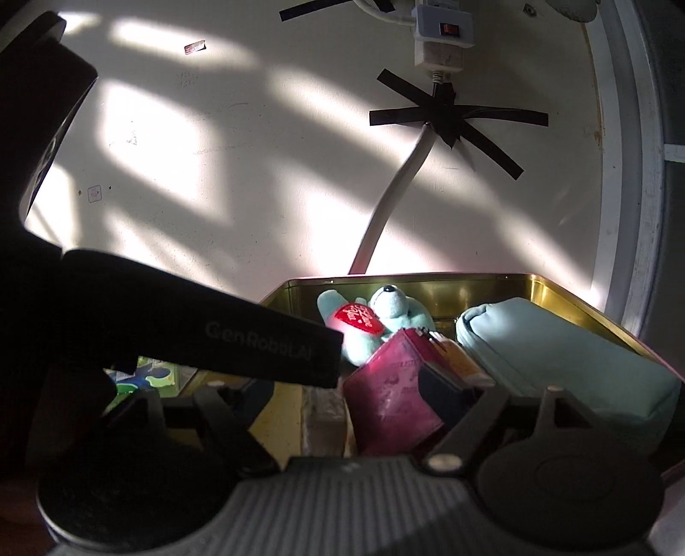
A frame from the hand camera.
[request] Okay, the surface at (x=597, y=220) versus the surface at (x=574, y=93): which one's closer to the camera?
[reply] the surface at (x=574, y=93)
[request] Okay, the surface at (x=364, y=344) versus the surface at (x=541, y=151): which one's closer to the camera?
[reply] the surface at (x=364, y=344)
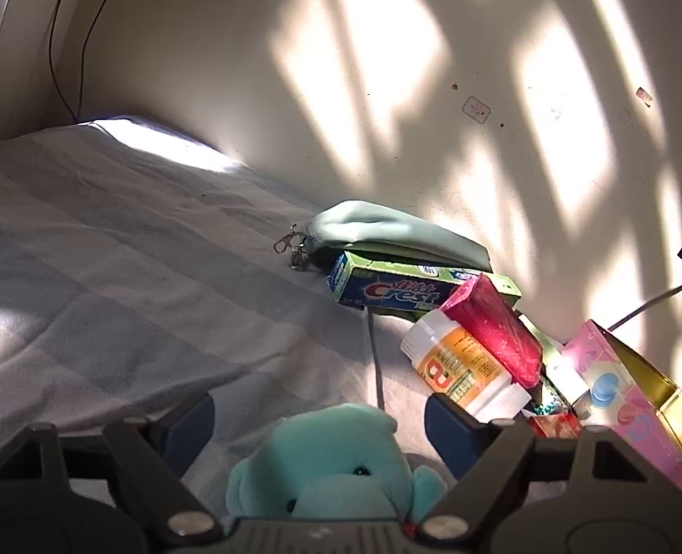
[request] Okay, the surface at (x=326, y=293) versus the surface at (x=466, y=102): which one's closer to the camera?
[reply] the surface at (x=326, y=293)
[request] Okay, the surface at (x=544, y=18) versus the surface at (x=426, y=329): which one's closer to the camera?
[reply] the surface at (x=426, y=329)
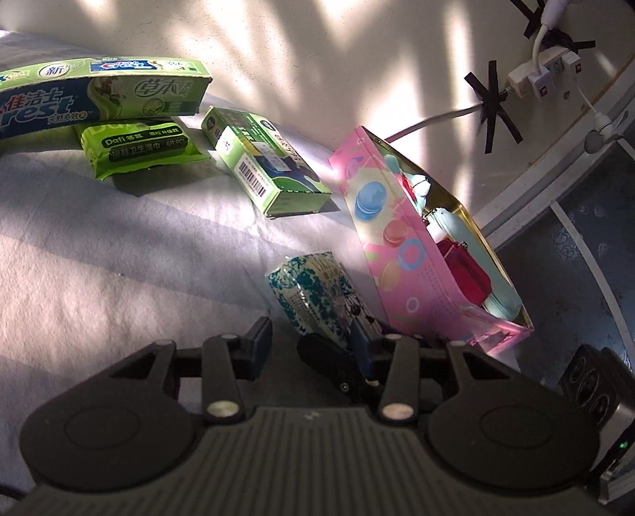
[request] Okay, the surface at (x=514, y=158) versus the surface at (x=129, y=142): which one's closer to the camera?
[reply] the surface at (x=129, y=142)
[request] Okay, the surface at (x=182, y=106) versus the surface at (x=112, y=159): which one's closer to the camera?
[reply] the surface at (x=112, y=159)
